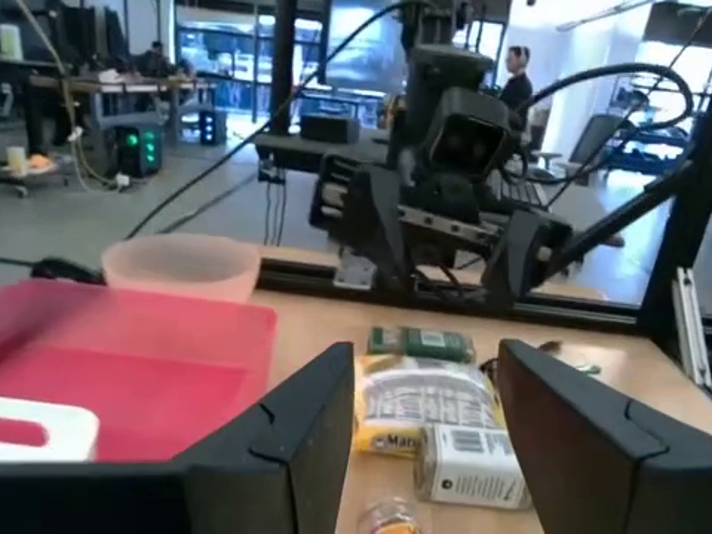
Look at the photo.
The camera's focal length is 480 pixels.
From the camera's point of view, which is nearer: the surface at 20,402 or the surface at 34,220?
The surface at 20,402
Estimate, in the real 3D scene, the distance from the surface at 33,162 to the surface at 107,129. [m] Roughly is fine.
0.7 metres
In this picture, how far from the camera is the surface at 33,162, in m? Roughly is fine.
3.7 metres
If I'm looking through this camera, how far away is the surface at 14,22, in m? Roughly is fine.
3.6 metres
